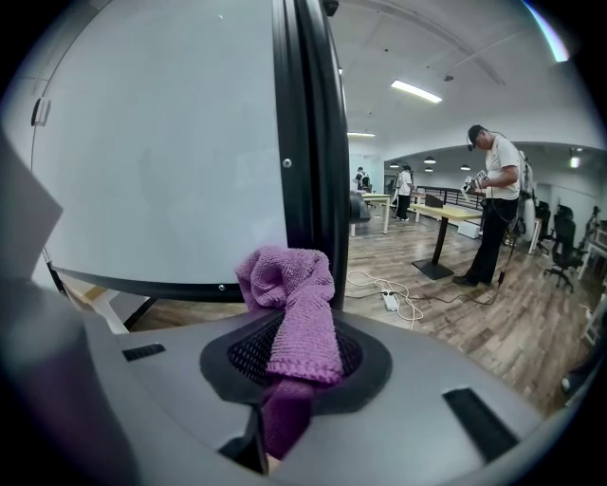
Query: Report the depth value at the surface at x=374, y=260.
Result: approximately 5.7 ft
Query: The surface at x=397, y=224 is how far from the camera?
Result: approximately 10.3 ft
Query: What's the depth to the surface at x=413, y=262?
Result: approximately 5.0 ft
